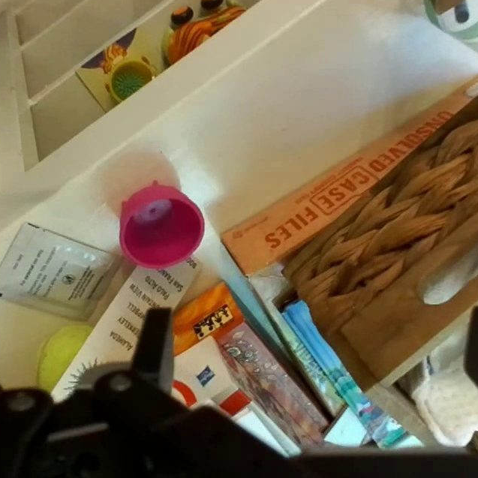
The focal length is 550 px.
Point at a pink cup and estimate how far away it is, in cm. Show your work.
Position in the image: (161, 230)
Endpoints: (162, 184), (162, 269)
Span in pixels = 269 - 184 = 85 px
True span ≈ 5.9 cm
Distance = focal length · true span / span in pixels = 550 · 5.9 / 85 = 38.2 cm
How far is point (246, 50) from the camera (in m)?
0.36
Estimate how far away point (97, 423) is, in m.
0.11
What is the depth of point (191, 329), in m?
0.43
